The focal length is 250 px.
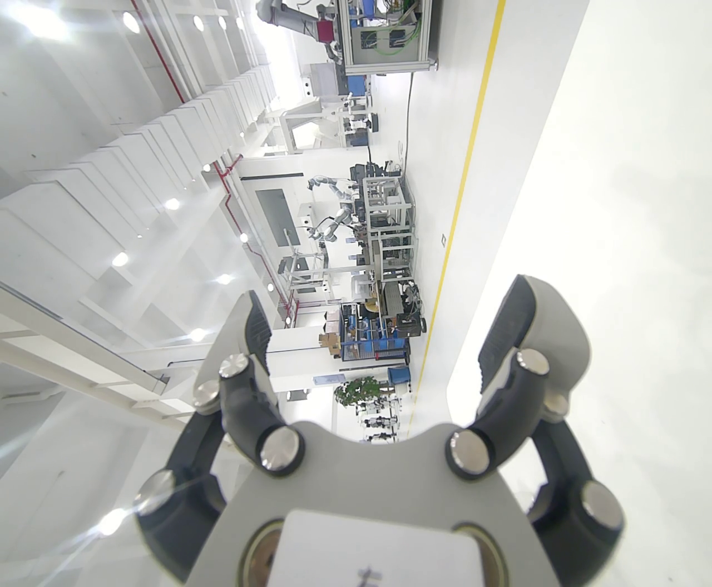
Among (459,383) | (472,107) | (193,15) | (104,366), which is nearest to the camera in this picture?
(459,383)

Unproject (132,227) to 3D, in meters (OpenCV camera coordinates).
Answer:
(-3.622, -0.693, 3.668)

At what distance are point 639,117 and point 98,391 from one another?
660.3 cm

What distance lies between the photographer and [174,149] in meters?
4.14

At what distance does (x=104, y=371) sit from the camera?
3.98 metres

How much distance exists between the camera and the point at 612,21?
19.5cm

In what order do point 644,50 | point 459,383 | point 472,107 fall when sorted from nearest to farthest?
point 644,50 < point 459,383 < point 472,107

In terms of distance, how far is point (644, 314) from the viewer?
195 mm

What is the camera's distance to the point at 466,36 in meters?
1.87

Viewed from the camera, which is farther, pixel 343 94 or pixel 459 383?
pixel 343 94

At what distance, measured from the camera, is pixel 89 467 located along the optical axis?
3698 mm

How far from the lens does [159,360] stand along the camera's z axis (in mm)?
5056

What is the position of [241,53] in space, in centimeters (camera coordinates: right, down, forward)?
(-327.8, -531.7, 596.2)

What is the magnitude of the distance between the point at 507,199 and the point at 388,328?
13.197ft

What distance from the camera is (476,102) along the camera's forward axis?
5.946ft

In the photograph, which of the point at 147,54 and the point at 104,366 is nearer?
the point at 104,366

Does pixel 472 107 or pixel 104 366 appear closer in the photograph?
pixel 472 107

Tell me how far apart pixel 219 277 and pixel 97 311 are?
2.56 meters

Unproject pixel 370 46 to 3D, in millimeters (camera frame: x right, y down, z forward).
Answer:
(-69, -2187, 2379)

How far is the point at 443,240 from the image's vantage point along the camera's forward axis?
283.2 cm

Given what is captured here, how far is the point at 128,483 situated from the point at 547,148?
694.1 centimetres

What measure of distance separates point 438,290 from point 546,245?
298.7 centimetres

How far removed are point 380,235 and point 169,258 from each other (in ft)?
12.28
